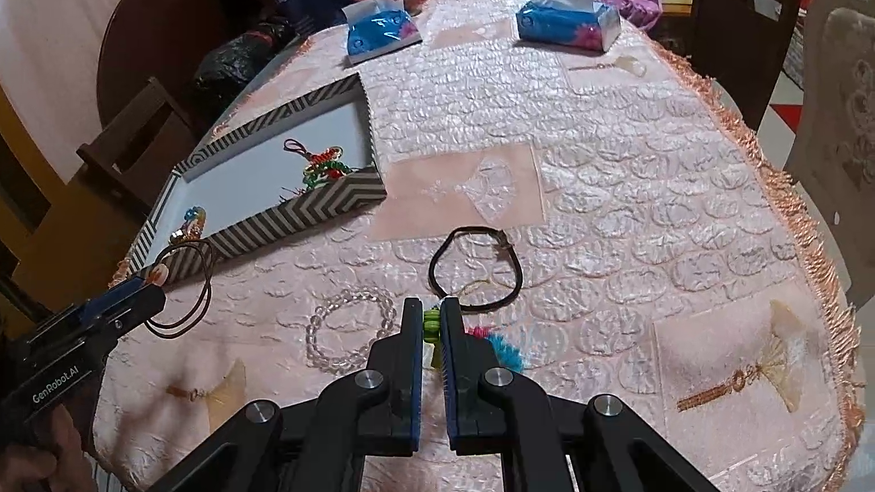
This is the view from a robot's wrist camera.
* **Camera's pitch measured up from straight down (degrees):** 40
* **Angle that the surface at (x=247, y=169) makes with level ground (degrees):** 1
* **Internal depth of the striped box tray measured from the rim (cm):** 3.3
